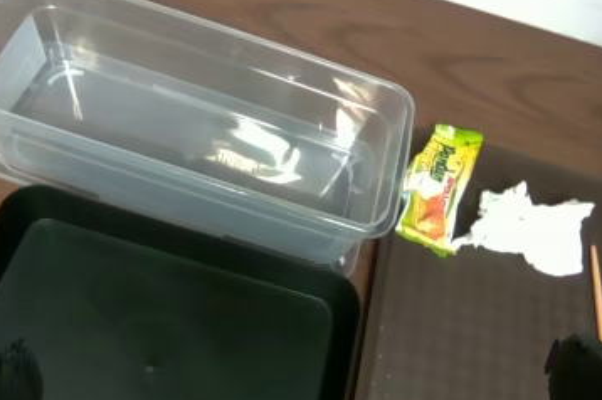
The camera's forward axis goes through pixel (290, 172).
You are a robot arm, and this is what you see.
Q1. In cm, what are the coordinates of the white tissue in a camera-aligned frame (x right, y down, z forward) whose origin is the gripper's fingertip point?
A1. (21.1, 1.7, 38.6)

